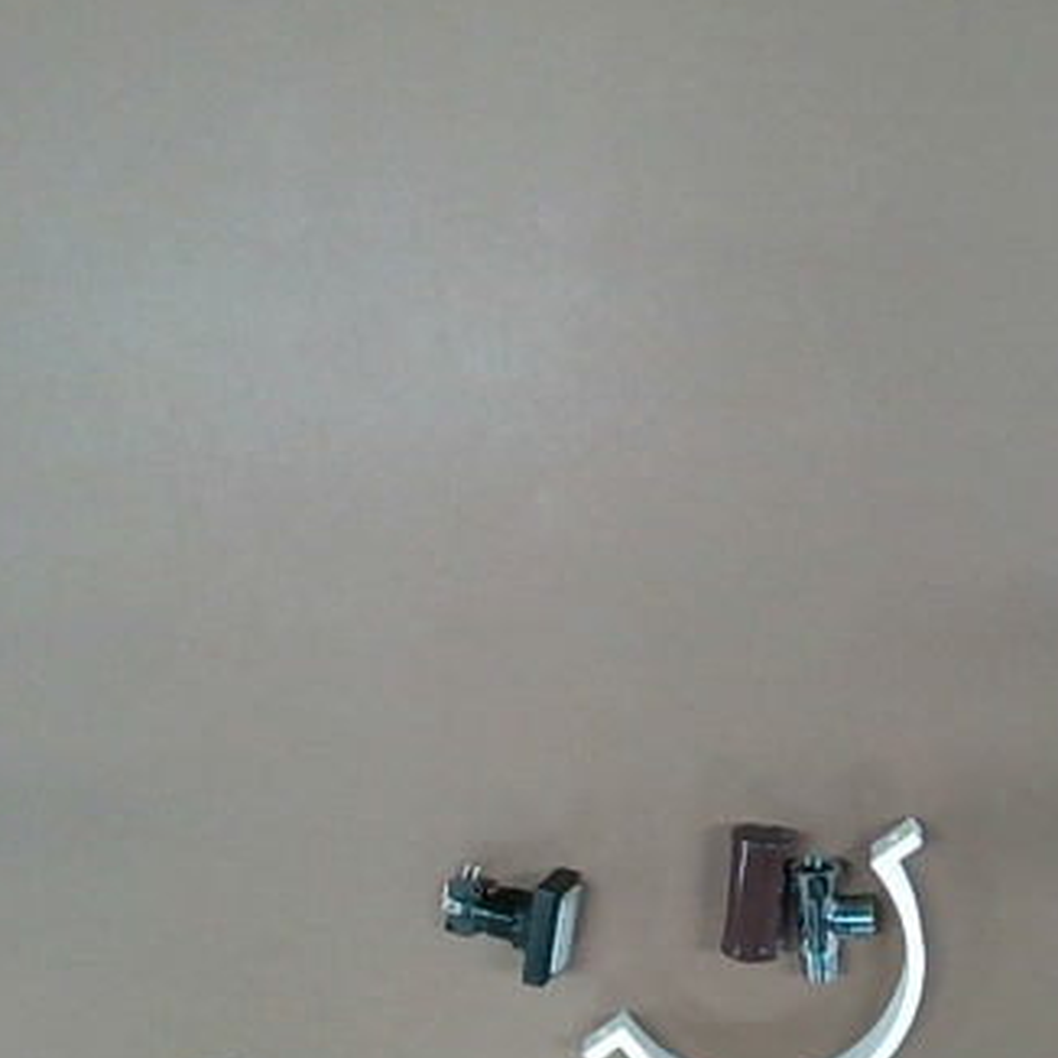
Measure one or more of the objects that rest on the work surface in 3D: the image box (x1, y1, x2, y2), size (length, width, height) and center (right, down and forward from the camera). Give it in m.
dark brown cylinder: [720, 824, 795, 964]; [0.064, 0.028, 0.026]; [0.107, 0.171, 0.580] m

